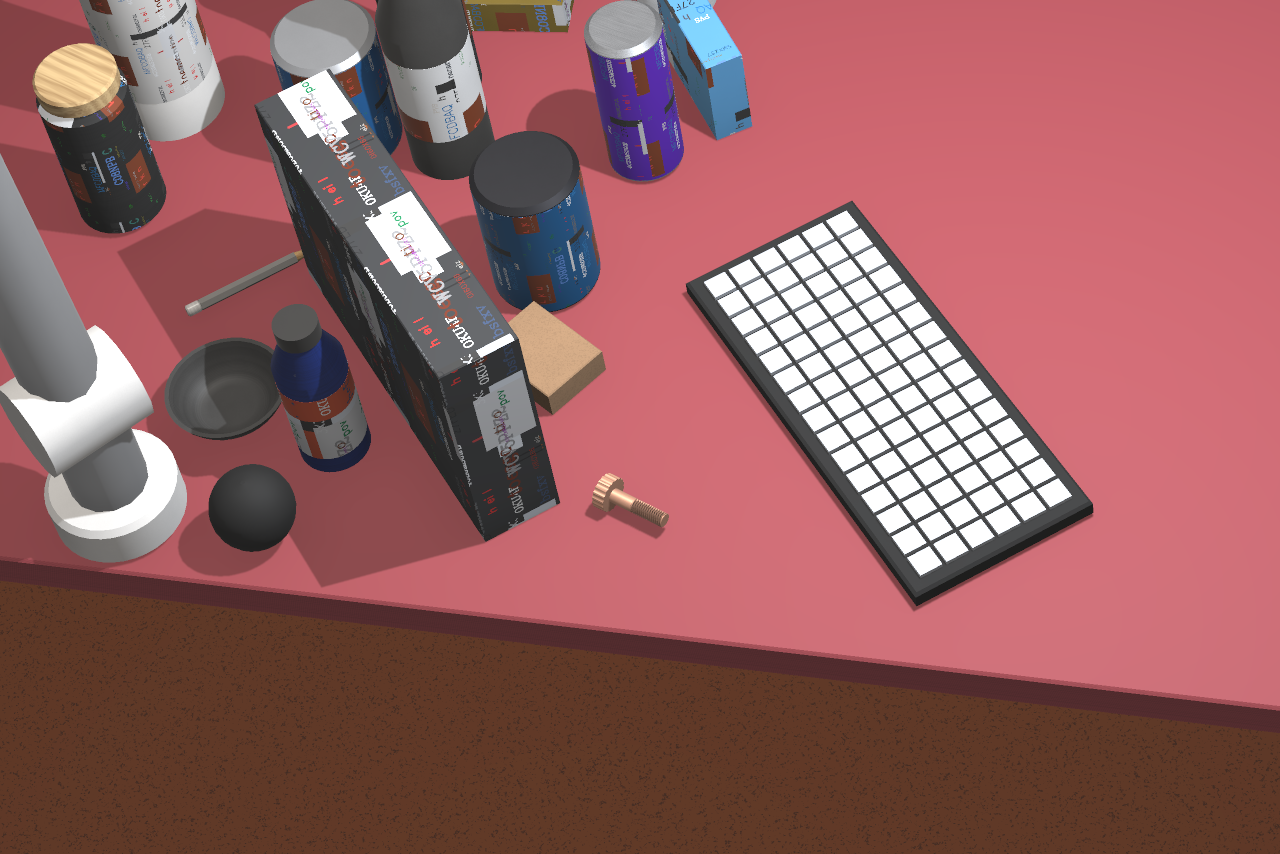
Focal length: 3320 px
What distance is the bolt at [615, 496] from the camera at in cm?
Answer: 213 cm
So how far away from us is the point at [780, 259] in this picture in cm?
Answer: 223 cm
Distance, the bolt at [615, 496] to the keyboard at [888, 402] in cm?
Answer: 19 cm
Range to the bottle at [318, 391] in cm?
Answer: 213 cm
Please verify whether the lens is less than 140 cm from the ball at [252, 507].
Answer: no
